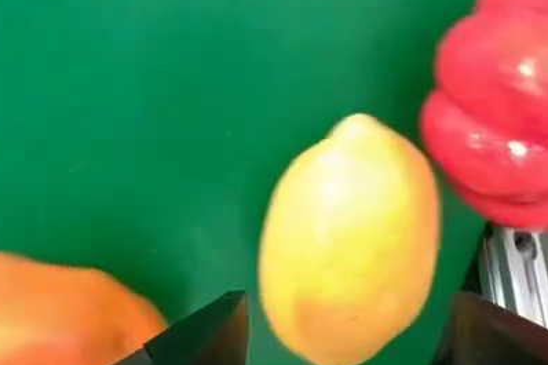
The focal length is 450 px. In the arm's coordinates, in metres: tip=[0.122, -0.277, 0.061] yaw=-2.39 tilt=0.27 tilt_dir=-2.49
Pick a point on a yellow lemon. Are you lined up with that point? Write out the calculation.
Yellow lemon: at (350, 240)
Spot straight below the gripper: (331, 281)
Error right in the image ≈ 0.005 m
Error up in the image ≈ 0.011 m
Image right, in the arm's axes = (cos(yaw), sin(yaw)) = (cos(-2.39), sin(-2.39)) = (-0.731, -0.683)
Image up, in the arm's axes = (-sin(yaw), cos(yaw)) = (0.683, -0.731)
Move = error right × image right + error up × image up = 0.005 × (-0.731, -0.683) + 0.011 × (0.683, -0.731) = (0.004, -0.011) m
New position = tip + move = (0.122, -0.277) + (0.004, -0.011) = (0.126, -0.288) m
Length of the move = √(0.004² + (-0.011)²) = 0.012 m
Lined up (within 0.02 m)? 0.012 < 0.02, so yes
